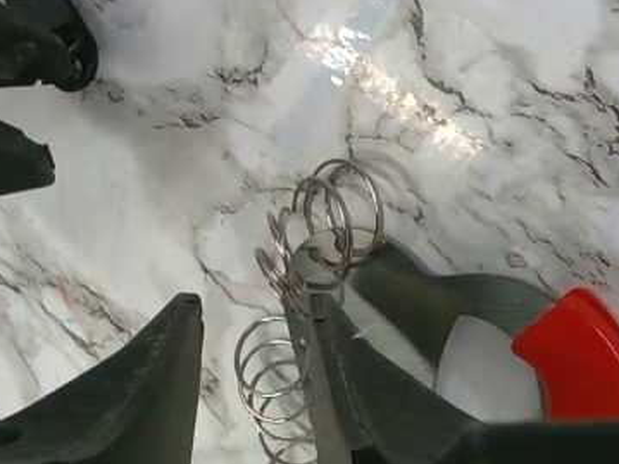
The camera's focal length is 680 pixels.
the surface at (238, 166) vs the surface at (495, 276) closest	the surface at (495, 276)
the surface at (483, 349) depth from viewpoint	16.4 centimeters
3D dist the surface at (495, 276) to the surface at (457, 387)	3.2 centimeters
